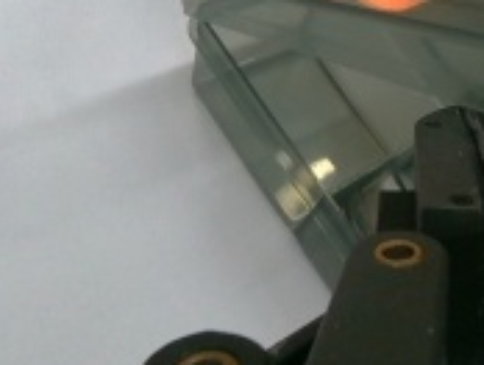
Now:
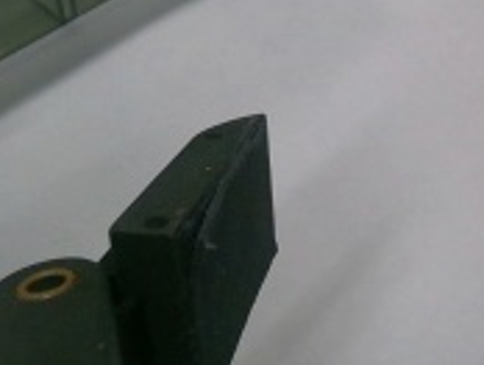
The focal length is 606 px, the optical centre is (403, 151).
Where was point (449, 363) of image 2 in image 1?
out of view
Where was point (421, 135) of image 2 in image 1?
out of view
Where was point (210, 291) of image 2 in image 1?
on the gripper
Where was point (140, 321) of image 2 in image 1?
on the gripper
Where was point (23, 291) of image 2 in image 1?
on the gripper
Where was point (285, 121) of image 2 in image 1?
out of view
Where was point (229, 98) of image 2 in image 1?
out of view
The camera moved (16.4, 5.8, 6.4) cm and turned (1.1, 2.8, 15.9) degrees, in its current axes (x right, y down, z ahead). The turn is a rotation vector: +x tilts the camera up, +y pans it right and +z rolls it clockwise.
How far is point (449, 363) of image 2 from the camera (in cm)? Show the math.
Match in image 1: out of view, so can't triangulate
Depth by eye ≈ 15.8 cm
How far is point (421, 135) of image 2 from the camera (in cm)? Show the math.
Match in image 1: out of view, so can't triangulate
Depth by eye ≈ 19.5 cm
